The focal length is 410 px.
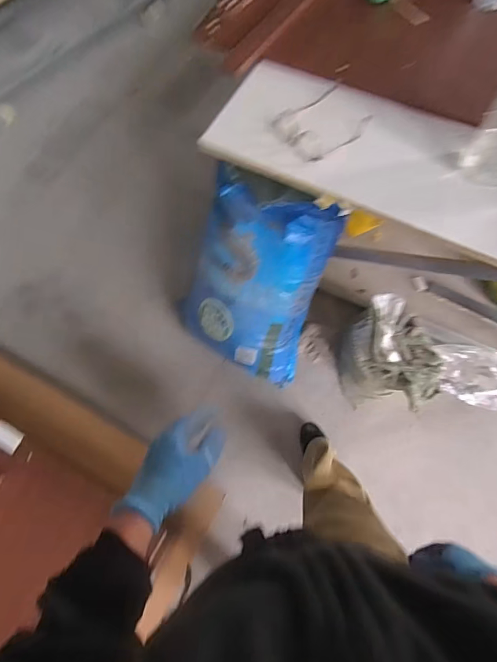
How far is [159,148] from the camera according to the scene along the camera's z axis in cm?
192.9

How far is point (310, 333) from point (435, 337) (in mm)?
506

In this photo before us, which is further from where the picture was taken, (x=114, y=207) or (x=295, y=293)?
(x=114, y=207)

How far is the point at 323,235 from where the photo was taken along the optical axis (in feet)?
3.768

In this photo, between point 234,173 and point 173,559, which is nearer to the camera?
point 234,173

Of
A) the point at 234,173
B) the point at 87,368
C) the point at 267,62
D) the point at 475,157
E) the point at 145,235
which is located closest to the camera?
the point at 475,157

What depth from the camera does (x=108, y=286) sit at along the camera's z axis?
1.791 m

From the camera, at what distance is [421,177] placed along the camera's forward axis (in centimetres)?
91.3

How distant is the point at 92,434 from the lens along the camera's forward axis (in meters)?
1.708

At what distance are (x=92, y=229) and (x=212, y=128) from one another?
1223 millimetres

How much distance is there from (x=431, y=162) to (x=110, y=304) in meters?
1.377

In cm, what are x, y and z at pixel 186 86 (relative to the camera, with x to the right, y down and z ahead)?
(-27.7, -108.8, 180.8)

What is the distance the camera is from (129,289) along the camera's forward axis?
1.821m

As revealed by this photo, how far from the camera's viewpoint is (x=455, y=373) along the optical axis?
1.428 m

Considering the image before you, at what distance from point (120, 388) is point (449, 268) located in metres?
1.466

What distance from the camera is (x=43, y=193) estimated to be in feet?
6.345

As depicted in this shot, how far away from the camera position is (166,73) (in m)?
2.055

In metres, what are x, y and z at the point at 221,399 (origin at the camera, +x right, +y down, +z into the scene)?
(-0.101, 0.256, 1.520)

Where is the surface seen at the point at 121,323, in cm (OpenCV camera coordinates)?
(-56.6, -3.5, 181.2)

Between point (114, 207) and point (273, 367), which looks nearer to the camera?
point (273, 367)

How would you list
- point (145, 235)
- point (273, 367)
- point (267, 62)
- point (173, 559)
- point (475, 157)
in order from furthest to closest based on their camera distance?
point (145, 235)
point (273, 367)
point (173, 559)
point (267, 62)
point (475, 157)

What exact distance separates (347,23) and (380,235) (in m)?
0.846

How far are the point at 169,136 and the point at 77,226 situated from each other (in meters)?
0.605
